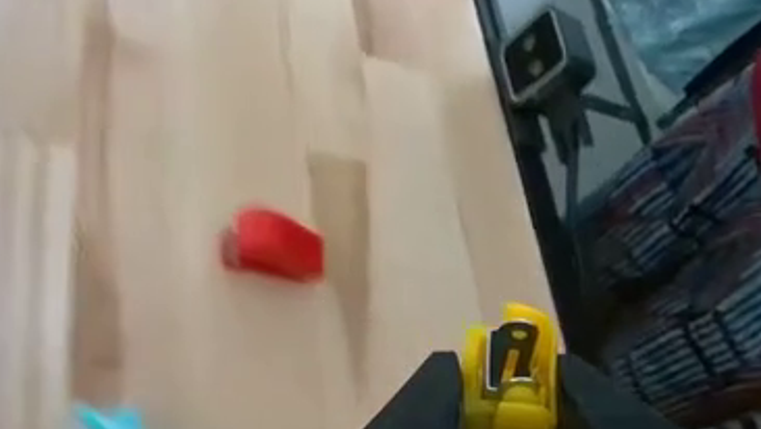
Q1. If motion from the small yellow stapler near <510, 396>'s position to the small red stapler near <275, 244>'s position continued one more equal step, would it end up to the right or left of the small red stapler near <275, 244>?
A1. left

Q2. Does a band rising from the image's bottom edge touch the small red stapler near <275, 244> before it touches the small yellow stapler near <510, 396>?
A2. no

Q3. If y counts upward from the bottom of the image, does min(y of the small red stapler near <275, 244>, y of the small yellow stapler near <510, 396>) equal the y of the small red stapler near <275, 244>?
A3. no

Q4. On a mirror-reversed display of this view, which side of the small red stapler near <275, 244> would the small yellow stapler near <510, 396> show up on, left or right?
A4. left

